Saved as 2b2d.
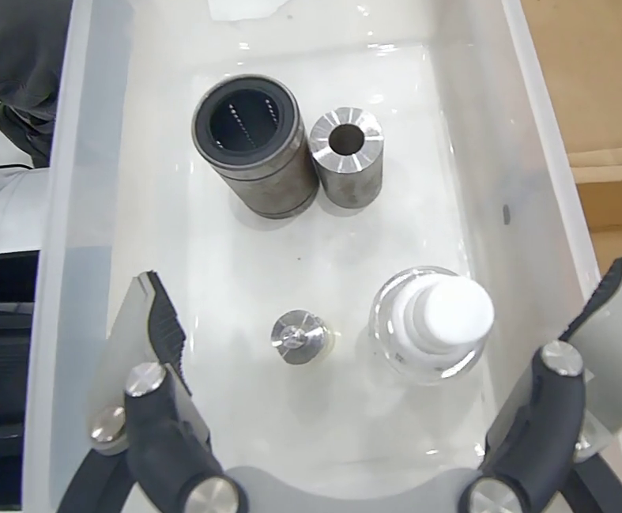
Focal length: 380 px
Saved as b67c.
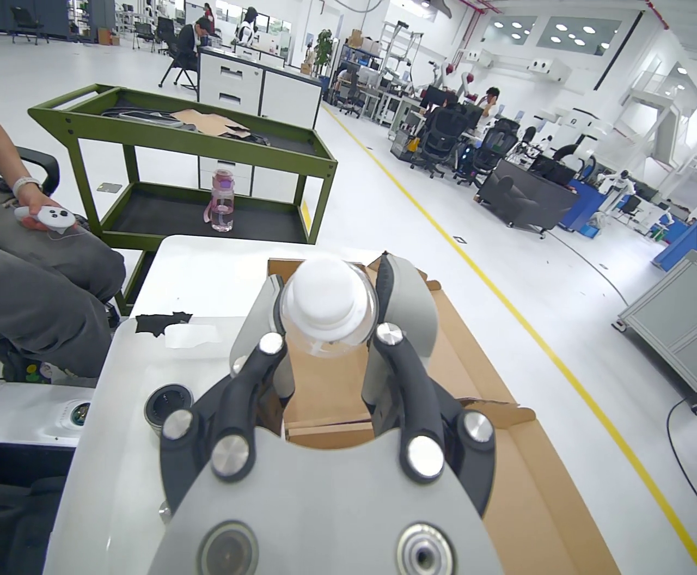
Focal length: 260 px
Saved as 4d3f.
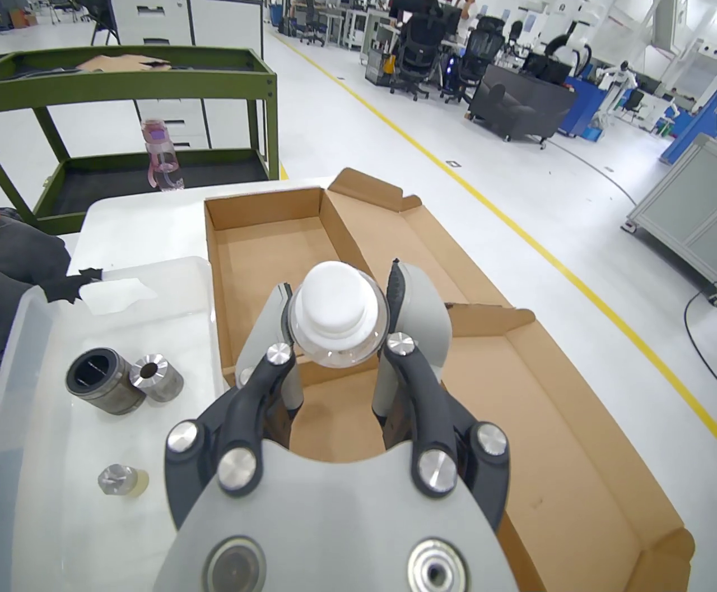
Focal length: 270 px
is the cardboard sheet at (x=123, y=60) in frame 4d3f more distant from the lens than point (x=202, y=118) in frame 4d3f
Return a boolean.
false

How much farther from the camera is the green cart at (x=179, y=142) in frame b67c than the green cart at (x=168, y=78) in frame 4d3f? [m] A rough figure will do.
0.08 meters

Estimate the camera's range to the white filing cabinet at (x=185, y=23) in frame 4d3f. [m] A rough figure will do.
1.31 meters

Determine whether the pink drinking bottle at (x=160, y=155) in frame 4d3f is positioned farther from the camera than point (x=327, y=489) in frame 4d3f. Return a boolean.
true

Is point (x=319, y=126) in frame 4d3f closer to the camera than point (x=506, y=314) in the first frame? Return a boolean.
false

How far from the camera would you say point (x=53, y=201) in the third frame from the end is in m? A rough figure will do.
0.15 meters

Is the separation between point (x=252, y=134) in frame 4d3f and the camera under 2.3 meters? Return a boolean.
true

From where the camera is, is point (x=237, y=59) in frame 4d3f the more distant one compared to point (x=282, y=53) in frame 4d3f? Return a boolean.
false

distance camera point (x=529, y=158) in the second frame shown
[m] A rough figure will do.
3.33 meters

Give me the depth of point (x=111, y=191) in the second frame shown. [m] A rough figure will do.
1.65 meters

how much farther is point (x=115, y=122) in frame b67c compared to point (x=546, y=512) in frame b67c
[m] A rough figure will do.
0.20 meters

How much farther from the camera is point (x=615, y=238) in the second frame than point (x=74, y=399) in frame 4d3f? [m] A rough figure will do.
4.48 meters

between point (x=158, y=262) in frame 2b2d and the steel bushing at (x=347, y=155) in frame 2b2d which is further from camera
point (x=158, y=262) in frame 2b2d

